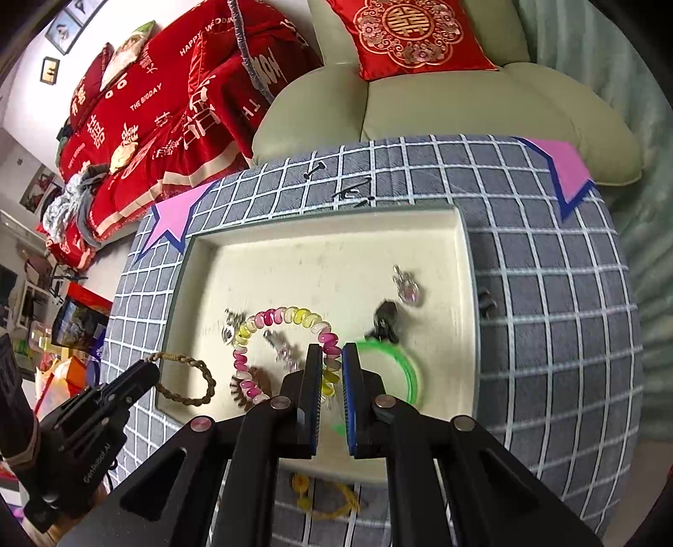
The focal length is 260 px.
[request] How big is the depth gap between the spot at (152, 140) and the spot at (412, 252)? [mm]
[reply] 689 mm
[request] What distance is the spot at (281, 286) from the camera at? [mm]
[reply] 245 mm
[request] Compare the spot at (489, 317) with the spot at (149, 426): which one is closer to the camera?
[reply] The spot at (489, 317)
